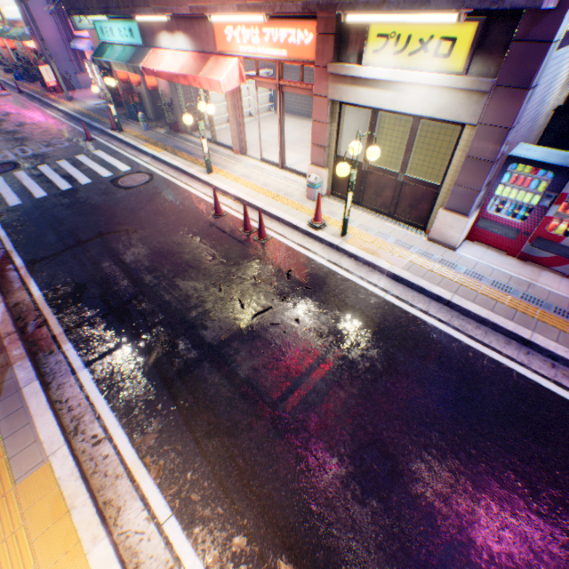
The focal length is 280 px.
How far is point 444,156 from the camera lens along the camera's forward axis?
869 centimetres

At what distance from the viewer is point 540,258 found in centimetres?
618

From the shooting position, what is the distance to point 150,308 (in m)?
5.94

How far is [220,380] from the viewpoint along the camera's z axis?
4758 millimetres

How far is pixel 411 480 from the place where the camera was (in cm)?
371

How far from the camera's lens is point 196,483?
147 inches

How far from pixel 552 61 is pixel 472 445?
7209 millimetres

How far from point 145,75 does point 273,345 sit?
1233 centimetres

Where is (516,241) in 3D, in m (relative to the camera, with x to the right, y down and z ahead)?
(5.17, -0.96, 6.35)

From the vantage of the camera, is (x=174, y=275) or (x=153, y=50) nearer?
(x=174, y=275)

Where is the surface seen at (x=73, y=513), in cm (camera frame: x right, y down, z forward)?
(-249, 270, 336)

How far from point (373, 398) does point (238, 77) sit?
974 cm

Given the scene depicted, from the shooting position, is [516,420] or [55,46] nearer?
[516,420]

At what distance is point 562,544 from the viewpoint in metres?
3.25

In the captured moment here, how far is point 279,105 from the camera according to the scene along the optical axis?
356 inches

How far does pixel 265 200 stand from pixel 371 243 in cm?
360

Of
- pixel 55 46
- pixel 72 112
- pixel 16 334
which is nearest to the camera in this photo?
pixel 16 334

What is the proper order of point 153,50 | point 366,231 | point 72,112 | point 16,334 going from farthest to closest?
point 72,112 > point 153,50 > point 366,231 > point 16,334

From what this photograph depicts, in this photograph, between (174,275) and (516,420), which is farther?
(174,275)

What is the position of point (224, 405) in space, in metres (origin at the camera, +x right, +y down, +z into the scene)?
(-0.94, 1.90, 4.45)

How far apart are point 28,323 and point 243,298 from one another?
4279 mm

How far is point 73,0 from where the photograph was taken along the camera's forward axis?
1152cm

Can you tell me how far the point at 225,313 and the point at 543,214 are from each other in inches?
267
